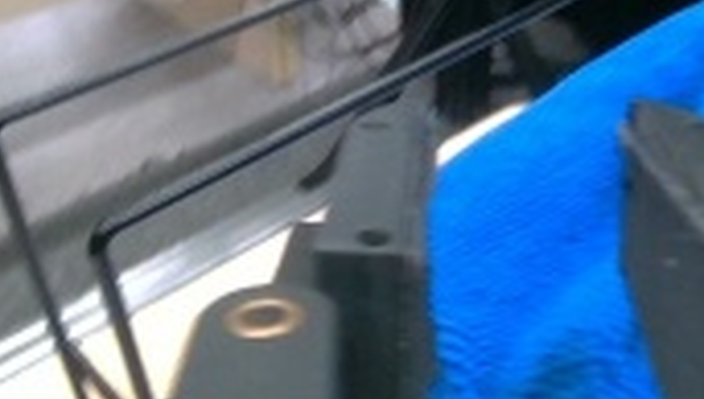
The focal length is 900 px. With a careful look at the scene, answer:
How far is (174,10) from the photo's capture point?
2023 mm

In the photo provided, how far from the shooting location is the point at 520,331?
0.17m

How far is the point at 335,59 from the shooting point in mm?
1900

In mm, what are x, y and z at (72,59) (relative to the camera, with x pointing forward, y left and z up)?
(1952, 592, 302)

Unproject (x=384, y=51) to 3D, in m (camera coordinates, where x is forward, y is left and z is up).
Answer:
(1.930, -0.075, 0.324)

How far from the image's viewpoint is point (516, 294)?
0.17 m

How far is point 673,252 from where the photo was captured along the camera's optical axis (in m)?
0.09

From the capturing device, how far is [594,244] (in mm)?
168

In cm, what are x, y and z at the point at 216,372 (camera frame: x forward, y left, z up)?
(6.7, 1.0, -1.2)

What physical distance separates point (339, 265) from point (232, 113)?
1.72 m

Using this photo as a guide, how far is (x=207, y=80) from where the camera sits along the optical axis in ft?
6.16

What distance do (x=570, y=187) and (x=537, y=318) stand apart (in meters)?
0.03

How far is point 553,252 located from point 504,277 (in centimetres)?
1.1

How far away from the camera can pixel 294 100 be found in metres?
1.80

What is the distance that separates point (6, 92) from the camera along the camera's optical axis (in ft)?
6.09
